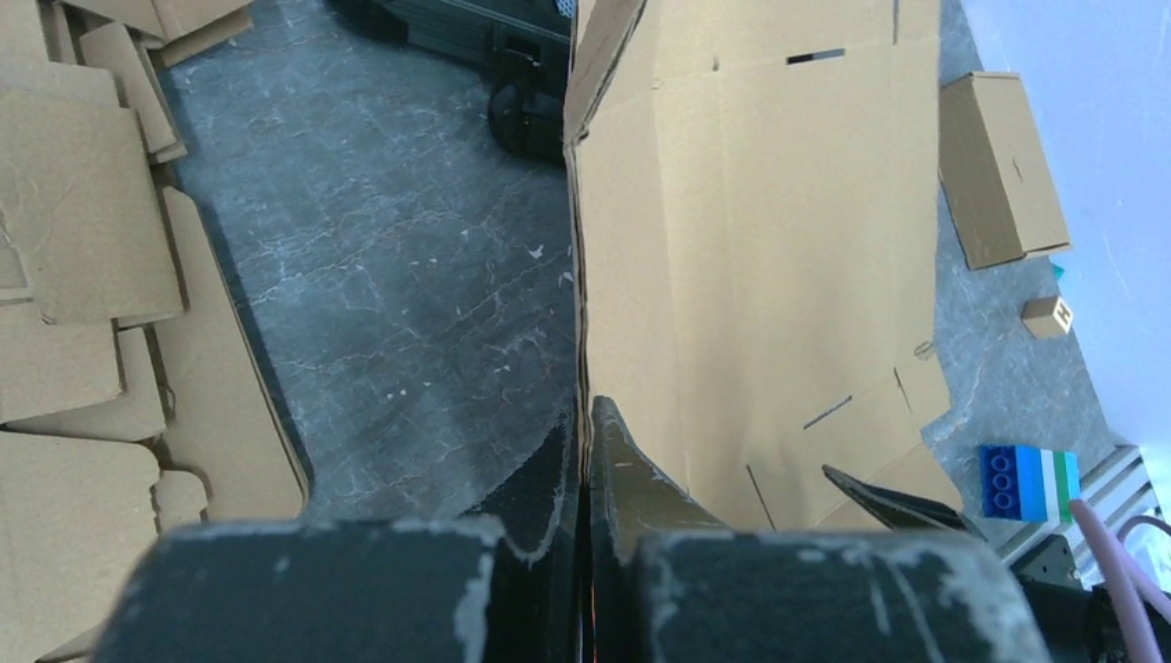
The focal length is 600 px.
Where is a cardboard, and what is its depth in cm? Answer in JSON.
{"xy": [993, 169], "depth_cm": 55.3}
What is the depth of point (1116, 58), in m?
0.60
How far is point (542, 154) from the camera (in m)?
0.38
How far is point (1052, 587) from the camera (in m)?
0.49
